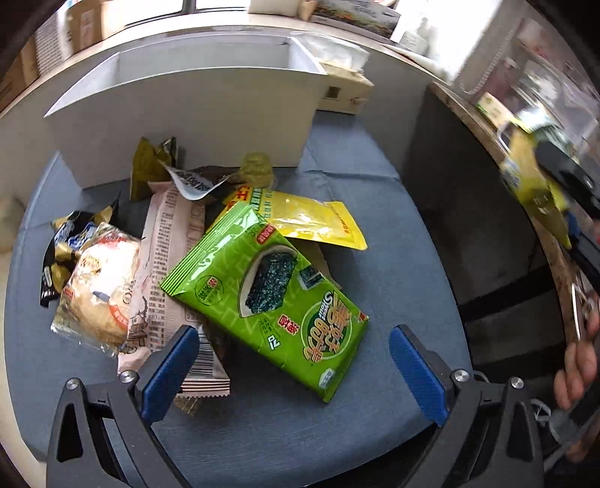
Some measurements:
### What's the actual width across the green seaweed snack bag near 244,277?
That'd be about 6.8 centimeters.

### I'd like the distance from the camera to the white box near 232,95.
The depth is 15.5 centimeters.

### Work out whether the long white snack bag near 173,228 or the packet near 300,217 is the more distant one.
The packet is farther.

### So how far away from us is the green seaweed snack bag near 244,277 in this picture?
The camera is 13.8 centimeters from the green seaweed snack bag near 244,277.

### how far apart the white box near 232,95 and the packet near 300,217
Around 12.5 centimeters, point to point.

